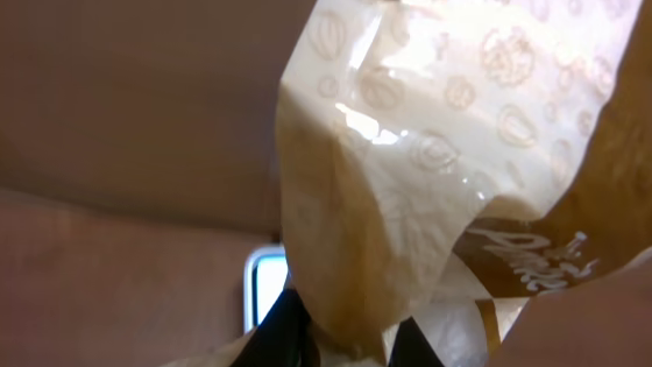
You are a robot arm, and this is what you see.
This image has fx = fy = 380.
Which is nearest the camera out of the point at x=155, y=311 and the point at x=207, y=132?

Going with the point at x=207, y=132.

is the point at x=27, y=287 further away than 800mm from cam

no

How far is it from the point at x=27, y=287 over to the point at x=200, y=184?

Around 228mm, point to point.

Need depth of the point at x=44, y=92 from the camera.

Maybe 351mm.

